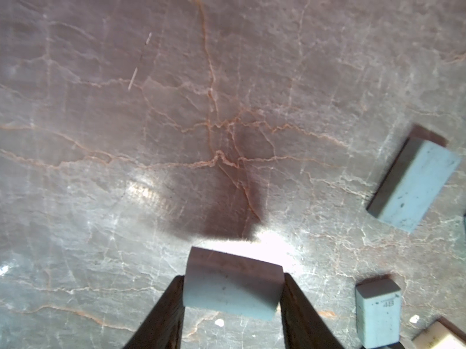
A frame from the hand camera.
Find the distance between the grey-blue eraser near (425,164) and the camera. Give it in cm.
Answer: 9.9
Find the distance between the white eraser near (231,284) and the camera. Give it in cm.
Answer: 8.6
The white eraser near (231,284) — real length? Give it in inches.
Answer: 1.7
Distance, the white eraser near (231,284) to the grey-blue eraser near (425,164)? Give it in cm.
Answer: 11.1
